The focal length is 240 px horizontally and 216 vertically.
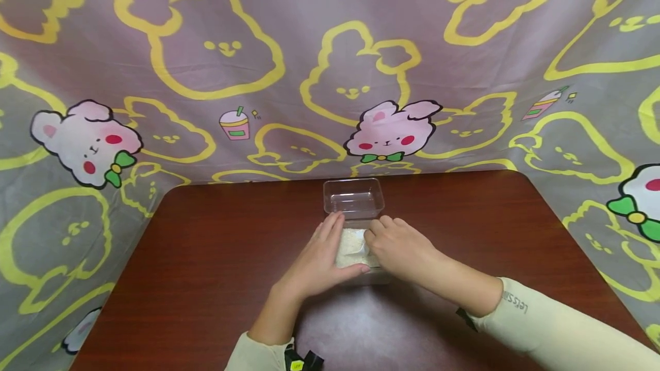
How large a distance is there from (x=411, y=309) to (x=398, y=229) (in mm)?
213

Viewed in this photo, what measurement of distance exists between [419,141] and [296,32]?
0.34 meters

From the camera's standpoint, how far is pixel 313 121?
1.535ft

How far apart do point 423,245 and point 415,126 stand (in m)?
0.28

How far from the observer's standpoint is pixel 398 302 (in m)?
0.47

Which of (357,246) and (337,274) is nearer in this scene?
(337,274)

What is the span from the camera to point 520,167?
0.65 metres

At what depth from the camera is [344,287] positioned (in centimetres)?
49.5

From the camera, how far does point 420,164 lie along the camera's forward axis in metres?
0.61

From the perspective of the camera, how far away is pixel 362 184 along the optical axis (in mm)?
651

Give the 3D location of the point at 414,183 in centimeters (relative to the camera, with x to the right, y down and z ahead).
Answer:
(25.2, -0.7, 72.8)

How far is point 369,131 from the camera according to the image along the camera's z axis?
1.594 ft

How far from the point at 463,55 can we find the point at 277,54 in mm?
274

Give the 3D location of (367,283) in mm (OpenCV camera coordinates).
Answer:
(75, 221, 496)

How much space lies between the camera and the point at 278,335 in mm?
349

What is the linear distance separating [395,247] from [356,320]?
0.21 metres

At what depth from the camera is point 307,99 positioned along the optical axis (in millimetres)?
418

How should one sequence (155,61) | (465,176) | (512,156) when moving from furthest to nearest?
(465,176)
(512,156)
(155,61)

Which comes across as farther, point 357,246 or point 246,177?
point 246,177

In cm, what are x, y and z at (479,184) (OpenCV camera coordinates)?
(42.7, -0.5, 69.3)

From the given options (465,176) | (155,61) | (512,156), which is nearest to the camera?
(155,61)

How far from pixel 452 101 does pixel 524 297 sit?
353mm

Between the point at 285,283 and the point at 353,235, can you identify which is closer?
the point at 285,283
